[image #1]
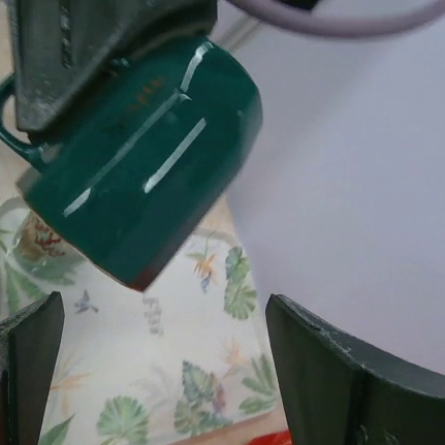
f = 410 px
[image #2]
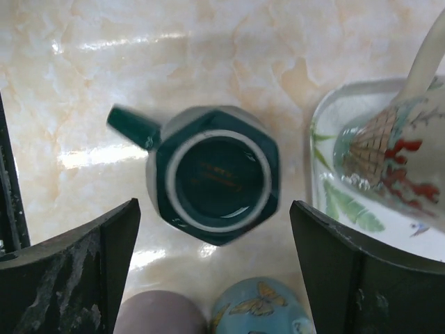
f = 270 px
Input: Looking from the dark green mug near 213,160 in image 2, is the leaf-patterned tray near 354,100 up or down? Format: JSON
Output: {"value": "up"}
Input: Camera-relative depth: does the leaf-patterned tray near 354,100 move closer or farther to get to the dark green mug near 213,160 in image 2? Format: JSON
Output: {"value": "closer"}
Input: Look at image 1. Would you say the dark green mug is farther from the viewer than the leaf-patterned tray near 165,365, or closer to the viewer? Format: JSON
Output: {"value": "closer"}
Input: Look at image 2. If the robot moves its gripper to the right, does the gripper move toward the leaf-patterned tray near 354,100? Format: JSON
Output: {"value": true}
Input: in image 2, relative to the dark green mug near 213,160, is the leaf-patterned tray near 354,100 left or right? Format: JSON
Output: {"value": "right"}
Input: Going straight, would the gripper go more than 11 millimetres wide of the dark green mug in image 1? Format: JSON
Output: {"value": true}
